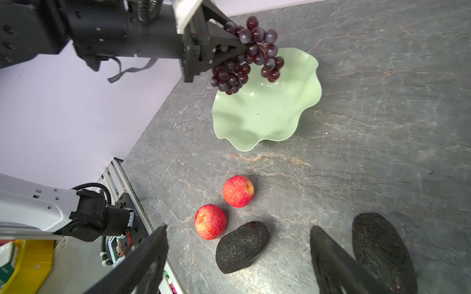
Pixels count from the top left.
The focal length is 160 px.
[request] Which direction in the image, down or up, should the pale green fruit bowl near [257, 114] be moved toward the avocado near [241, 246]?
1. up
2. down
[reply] 2
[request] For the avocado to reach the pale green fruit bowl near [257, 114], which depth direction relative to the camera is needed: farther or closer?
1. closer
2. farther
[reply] 2
